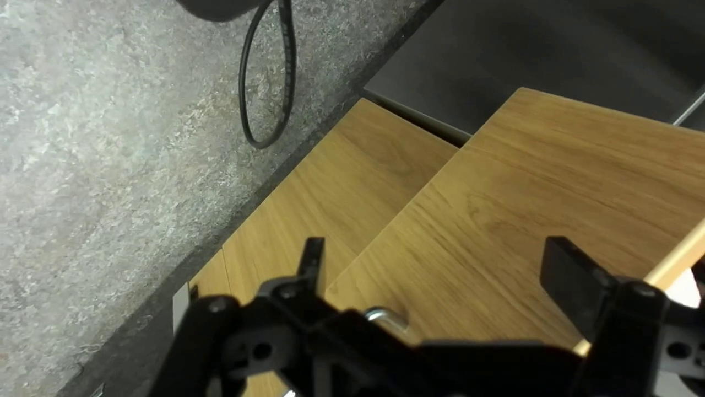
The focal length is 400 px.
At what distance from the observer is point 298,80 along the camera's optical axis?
0.916 m

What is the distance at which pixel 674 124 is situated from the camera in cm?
36.1

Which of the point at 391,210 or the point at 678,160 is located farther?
the point at 391,210

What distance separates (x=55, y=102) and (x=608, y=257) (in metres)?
0.916

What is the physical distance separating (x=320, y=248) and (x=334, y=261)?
47.5 cm

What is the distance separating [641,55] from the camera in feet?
1.407

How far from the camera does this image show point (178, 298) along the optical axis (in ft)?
2.727

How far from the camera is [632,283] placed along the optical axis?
0.390 ft

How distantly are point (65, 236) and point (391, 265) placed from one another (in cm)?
87.1

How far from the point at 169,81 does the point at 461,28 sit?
577 mm

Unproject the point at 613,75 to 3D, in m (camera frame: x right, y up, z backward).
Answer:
(0.281, 0.133, -0.437)

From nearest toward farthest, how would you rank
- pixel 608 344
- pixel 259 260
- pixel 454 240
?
pixel 608 344
pixel 454 240
pixel 259 260

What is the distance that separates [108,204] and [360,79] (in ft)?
2.064

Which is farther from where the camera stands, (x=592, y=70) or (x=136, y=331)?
(x=136, y=331)

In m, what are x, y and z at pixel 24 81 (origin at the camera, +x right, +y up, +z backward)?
(-0.598, 0.214, -0.734)

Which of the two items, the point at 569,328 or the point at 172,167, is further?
the point at 172,167

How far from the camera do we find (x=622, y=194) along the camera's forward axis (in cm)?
20.1

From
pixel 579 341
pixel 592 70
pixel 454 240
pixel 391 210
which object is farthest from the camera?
pixel 391 210

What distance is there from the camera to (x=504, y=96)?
53.3cm

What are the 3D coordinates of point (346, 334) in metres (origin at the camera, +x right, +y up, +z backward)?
(-0.002, -0.030, -0.090)

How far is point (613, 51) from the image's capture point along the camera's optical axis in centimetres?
45.7

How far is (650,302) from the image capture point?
4.28 inches

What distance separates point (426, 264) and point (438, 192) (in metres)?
0.057
